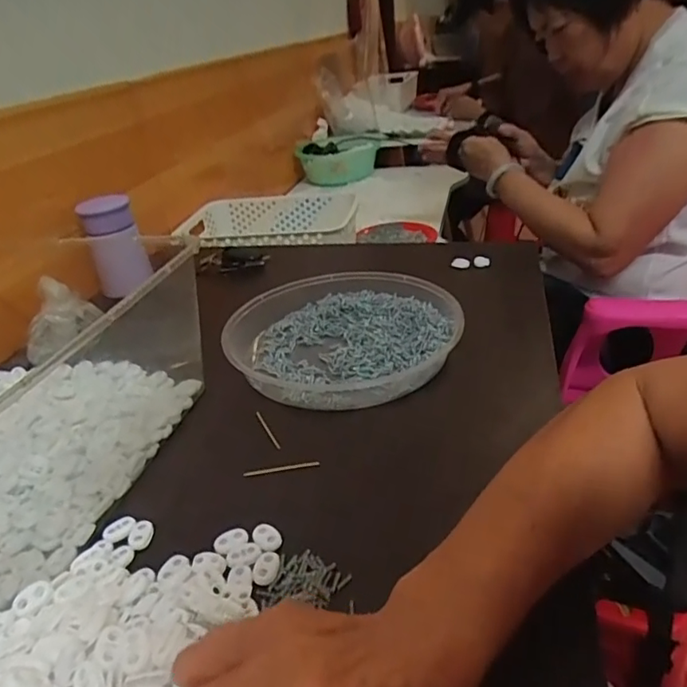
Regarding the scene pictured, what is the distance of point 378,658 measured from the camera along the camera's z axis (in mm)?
215

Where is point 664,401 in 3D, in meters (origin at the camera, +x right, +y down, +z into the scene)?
(0.174, 0.031, 0.304)

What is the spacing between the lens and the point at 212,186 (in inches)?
69.08

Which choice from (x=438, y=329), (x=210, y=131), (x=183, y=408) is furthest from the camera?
(x=210, y=131)

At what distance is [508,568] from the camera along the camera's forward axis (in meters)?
0.255

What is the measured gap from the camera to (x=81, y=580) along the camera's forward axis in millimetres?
335

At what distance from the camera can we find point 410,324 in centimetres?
57.5

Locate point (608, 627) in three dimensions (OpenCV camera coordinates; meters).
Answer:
(0.298, 0.320, 0.630)

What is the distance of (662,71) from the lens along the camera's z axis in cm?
82.3

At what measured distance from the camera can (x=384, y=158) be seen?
172.4 cm

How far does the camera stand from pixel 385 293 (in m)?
0.638

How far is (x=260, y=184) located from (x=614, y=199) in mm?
1101

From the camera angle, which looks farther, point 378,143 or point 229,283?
point 378,143

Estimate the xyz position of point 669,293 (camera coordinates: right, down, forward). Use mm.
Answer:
(562, -86, 966)

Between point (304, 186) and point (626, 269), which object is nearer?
point (626, 269)

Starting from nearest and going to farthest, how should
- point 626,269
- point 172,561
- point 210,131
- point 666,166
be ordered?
point 172,561, point 666,166, point 626,269, point 210,131

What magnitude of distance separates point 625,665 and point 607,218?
2.028 feet

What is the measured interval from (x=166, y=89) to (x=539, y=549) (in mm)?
1536

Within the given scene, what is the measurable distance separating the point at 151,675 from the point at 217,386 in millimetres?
293

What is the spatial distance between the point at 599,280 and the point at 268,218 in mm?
628

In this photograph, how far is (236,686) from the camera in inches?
8.32

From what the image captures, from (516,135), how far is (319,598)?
3.036 feet

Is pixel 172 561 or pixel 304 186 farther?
pixel 304 186
